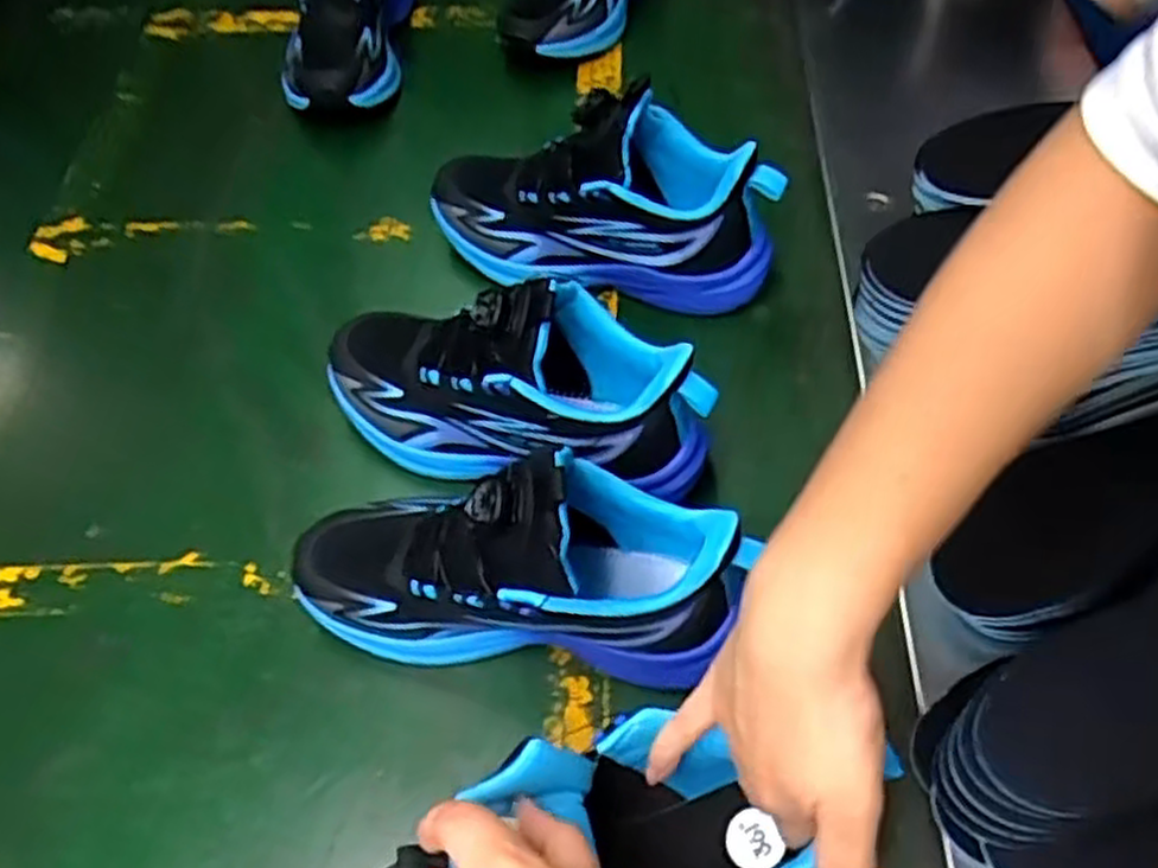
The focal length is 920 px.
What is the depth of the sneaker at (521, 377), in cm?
53.3
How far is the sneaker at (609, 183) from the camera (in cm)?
62.0
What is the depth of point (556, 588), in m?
0.417
